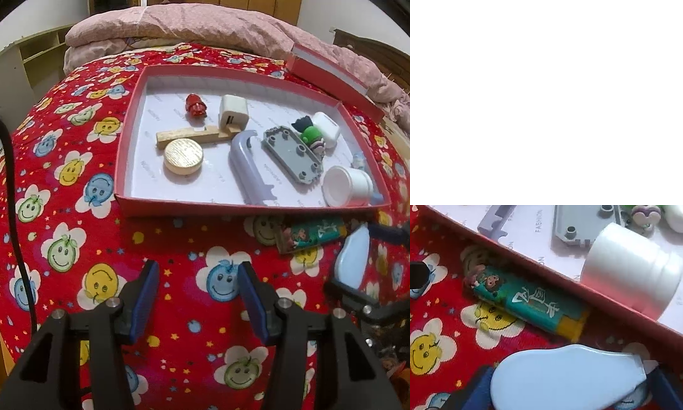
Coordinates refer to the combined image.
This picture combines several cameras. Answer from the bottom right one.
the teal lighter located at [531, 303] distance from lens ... 11.9 centimeters
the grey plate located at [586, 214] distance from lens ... 15.1 centimeters
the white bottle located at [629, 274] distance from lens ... 9.5 centimeters
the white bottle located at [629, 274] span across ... 4.2 centimeters
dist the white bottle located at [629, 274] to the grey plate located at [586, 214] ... 7.8 centimeters
